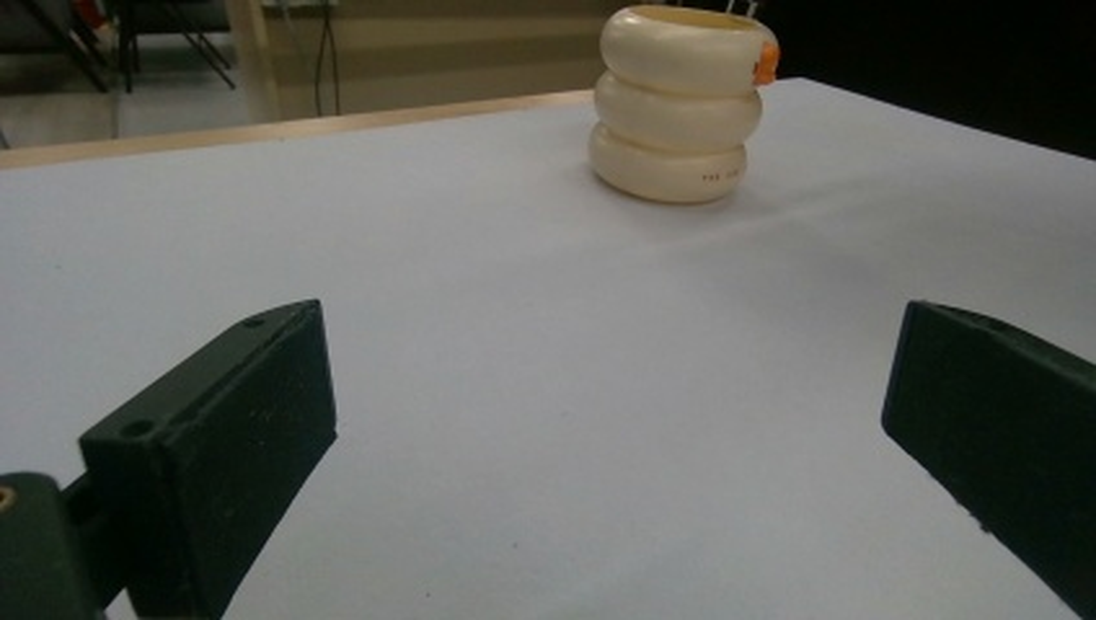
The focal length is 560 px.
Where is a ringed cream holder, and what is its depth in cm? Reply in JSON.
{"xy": [691, 58], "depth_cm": 29.6}
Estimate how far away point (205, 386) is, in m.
0.064
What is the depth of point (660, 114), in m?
0.316
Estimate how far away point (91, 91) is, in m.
2.571
